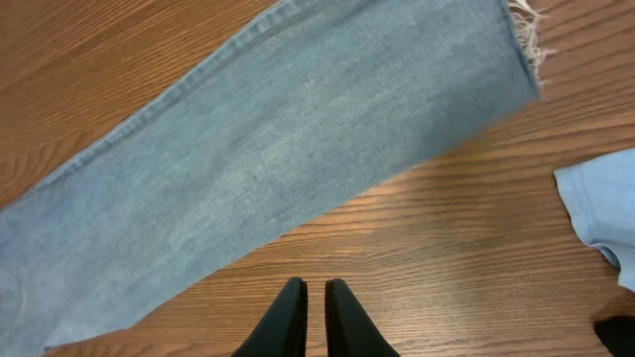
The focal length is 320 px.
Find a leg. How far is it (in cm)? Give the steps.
Position in the image: (278, 149)
Edge pixels: (201, 63), (293, 227)
Size in pixels = sqrt((293 - 201)^2 + (227 - 63)^2) = 188 px
Actual size: about 18.5 cm
Depth = focal length * actual size / size in pixels = 320 * 18.5 / 188 = 31.5 cm
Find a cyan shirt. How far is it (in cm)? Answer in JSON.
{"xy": [600, 214], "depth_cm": 22.7}
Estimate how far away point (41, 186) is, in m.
0.435
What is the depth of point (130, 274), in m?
0.408
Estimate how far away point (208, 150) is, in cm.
33.1
